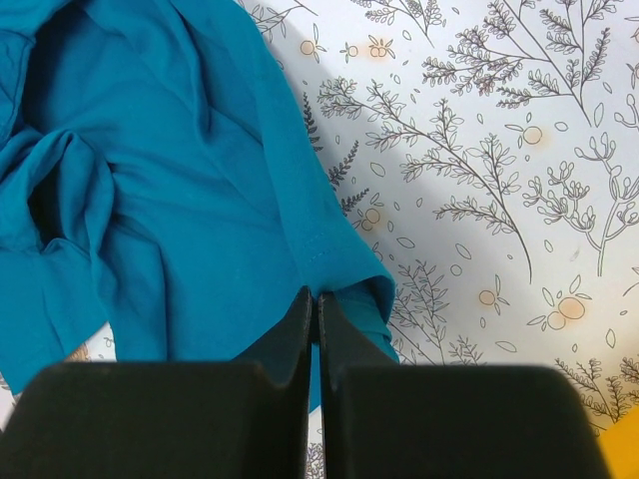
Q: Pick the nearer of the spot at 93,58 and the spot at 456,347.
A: The spot at 456,347
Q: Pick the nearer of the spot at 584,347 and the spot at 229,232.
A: The spot at 584,347
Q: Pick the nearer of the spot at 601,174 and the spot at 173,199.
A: The spot at 601,174
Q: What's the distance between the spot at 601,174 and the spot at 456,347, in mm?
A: Approximately 118 mm
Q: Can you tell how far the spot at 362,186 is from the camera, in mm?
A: Approximately 229 mm
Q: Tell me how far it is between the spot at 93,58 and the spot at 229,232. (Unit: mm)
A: Approximately 155 mm
